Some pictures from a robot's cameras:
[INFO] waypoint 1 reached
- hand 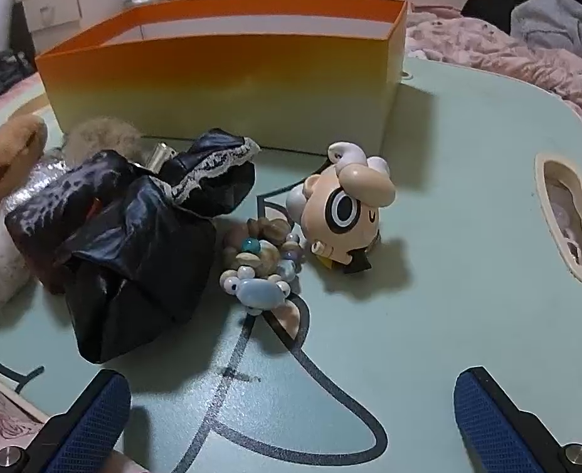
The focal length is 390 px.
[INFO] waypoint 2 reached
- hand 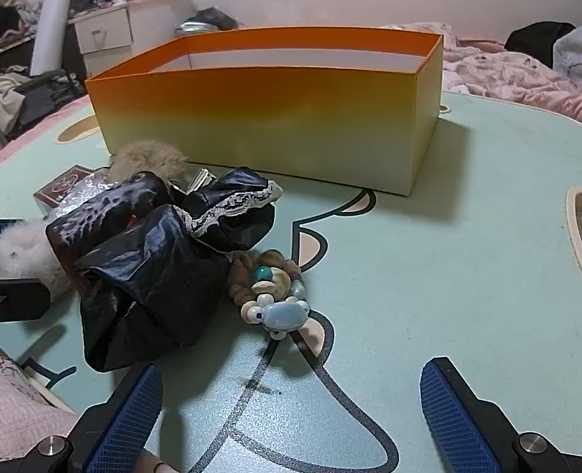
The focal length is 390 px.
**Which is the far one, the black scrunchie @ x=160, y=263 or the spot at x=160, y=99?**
The spot at x=160, y=99

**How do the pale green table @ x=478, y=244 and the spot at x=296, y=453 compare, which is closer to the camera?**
The spot at x=296, y=453

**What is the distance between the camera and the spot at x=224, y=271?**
About 0.132 meters

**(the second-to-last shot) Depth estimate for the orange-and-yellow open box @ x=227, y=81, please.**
About 0.187 meters

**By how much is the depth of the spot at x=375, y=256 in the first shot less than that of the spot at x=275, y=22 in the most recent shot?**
1.361 meters

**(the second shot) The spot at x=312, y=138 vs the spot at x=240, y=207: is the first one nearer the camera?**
No

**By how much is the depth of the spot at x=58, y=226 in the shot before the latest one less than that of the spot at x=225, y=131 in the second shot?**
0.098 meters

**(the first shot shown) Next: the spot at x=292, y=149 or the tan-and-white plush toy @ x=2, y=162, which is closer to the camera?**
The tan-and-white plush toy @ x=2, y=162

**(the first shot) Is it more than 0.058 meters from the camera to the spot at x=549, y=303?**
Yes

